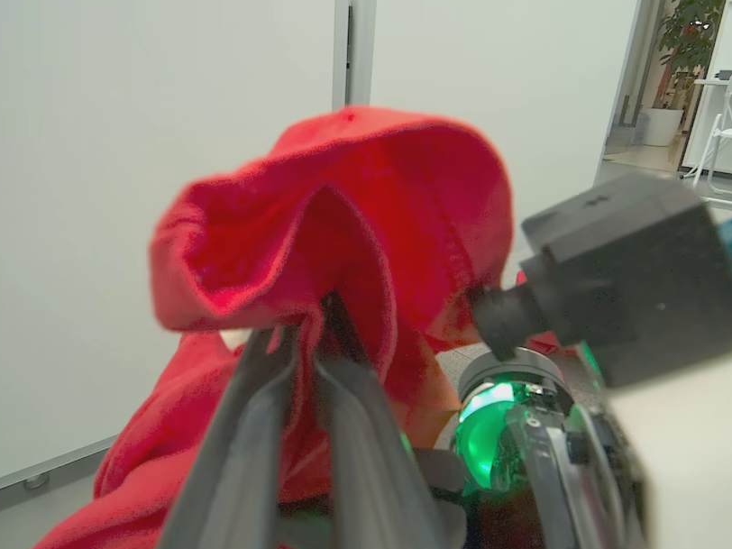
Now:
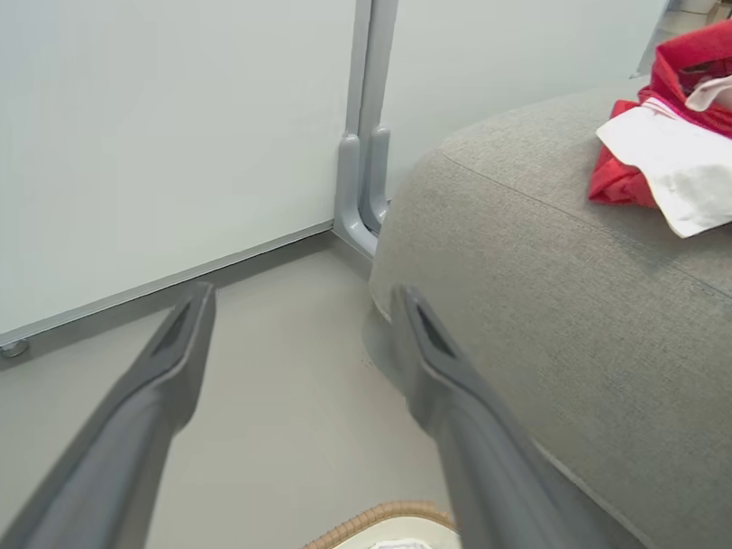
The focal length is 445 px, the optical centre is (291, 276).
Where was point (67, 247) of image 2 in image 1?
[92, 391]
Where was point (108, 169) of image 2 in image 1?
[131, 328]
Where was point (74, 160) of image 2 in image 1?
[105, 323]
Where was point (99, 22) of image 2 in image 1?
[133, 227]
